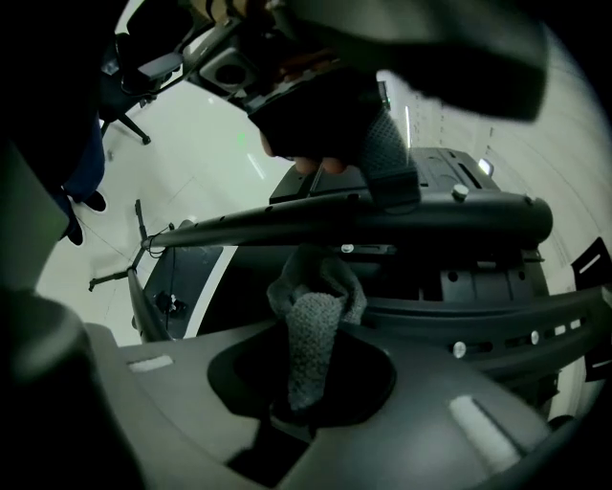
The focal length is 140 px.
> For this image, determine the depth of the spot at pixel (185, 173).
about 0.927 metres
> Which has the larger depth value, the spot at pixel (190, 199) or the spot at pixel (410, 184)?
the spot at pixel (190, 199)
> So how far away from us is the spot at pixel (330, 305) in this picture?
about 0.081 metres
